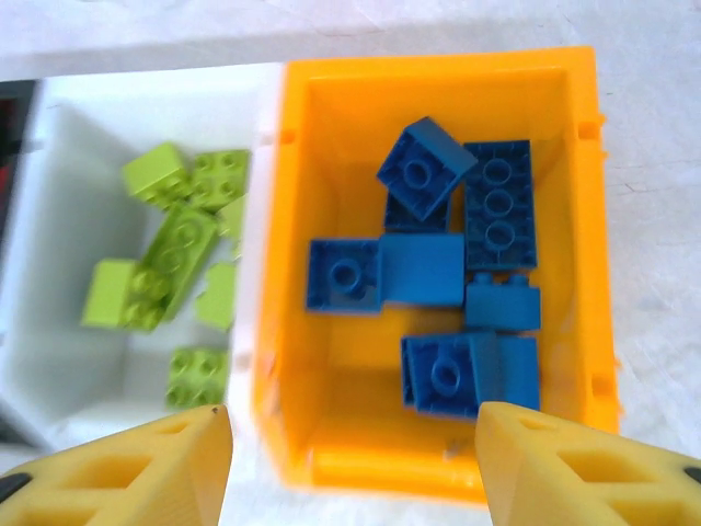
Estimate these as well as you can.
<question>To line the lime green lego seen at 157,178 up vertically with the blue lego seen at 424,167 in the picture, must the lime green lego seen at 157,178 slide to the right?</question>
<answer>yes</answer>
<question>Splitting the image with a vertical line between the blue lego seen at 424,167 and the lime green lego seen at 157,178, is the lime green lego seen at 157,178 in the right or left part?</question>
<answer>left</answer>
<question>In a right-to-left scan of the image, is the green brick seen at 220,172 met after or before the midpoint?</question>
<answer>after</answer>
